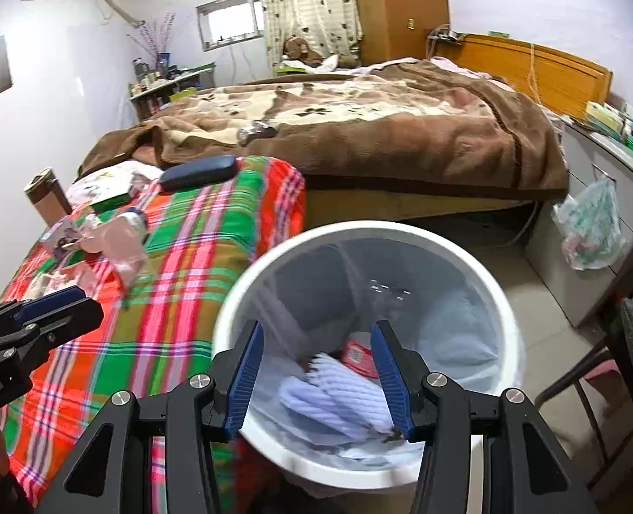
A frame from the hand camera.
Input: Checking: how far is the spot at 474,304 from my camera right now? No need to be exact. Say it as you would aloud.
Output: Nine inches
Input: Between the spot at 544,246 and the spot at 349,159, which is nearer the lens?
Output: The spot at 349,159
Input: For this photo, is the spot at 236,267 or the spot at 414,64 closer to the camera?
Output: The spot at 236,267
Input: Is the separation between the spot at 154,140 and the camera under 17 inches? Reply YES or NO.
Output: NO
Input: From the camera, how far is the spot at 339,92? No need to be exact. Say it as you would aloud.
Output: Forty-four inches
